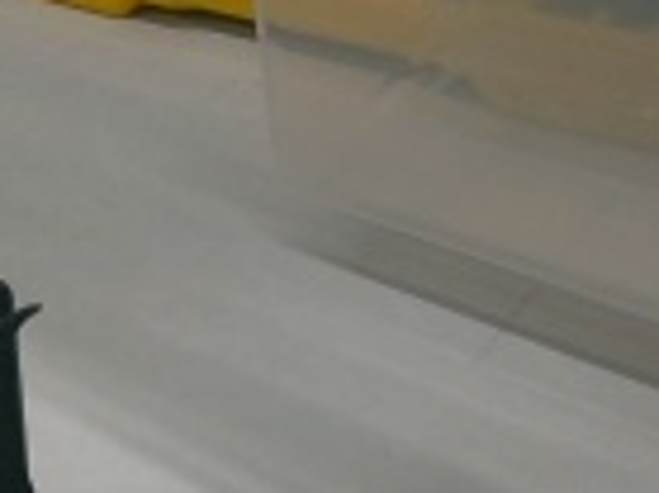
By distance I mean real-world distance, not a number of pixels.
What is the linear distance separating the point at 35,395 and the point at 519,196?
0.332 ft

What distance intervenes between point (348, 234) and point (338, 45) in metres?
0.065

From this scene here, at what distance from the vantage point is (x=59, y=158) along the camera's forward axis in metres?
0.280

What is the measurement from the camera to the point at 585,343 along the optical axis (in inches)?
8.25

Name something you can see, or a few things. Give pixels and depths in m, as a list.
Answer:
- drawer (632, 63): 0.159 m

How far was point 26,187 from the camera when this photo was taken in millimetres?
268

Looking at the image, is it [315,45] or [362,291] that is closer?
[315,45]

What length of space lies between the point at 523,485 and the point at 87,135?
167mm

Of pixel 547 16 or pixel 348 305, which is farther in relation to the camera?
pixel 348 305

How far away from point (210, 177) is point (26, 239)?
0.164 ft

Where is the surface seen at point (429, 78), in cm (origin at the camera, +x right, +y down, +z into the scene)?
(1.7, -2.9, 18.2)

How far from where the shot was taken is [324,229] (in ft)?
0.811

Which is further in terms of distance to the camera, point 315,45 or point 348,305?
point 348,305

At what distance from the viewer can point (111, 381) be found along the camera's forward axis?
0.205m

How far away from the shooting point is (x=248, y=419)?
195 mm

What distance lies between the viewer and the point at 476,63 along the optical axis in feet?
0.574

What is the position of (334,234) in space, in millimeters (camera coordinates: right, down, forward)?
(1, -2, 246)

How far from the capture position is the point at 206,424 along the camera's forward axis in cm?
19.4
